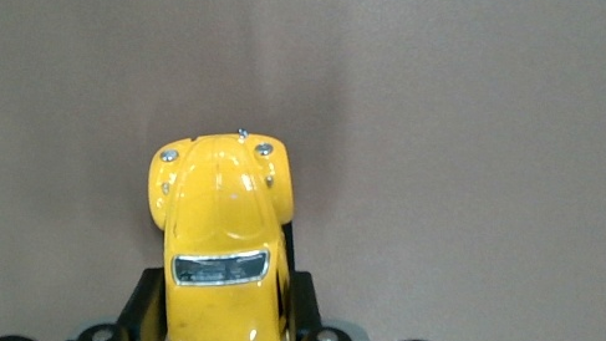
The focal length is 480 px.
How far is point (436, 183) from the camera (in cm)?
17.4
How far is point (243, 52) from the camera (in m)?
0.172
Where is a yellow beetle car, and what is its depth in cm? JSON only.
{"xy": [222, 270], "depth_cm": 13.8}
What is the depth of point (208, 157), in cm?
14.4
